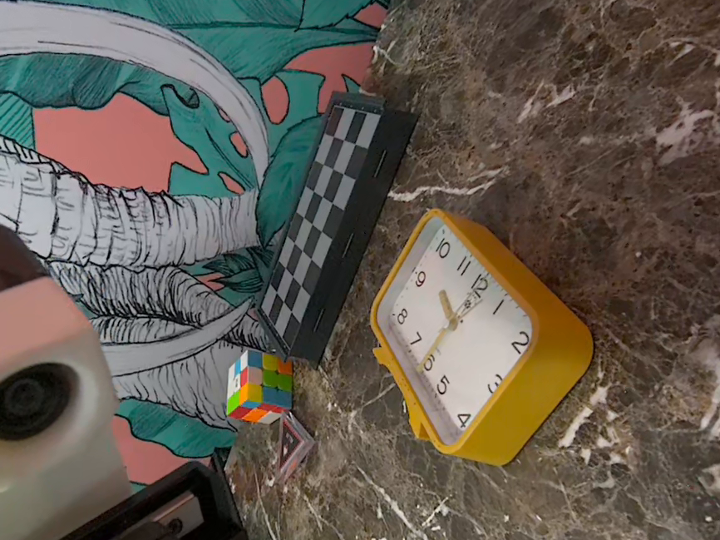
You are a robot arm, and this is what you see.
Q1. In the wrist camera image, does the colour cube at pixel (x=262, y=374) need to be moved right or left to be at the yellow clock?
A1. Right.

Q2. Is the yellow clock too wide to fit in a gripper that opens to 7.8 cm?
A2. Yep.

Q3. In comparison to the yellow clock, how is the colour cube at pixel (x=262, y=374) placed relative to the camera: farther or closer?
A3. Farther.

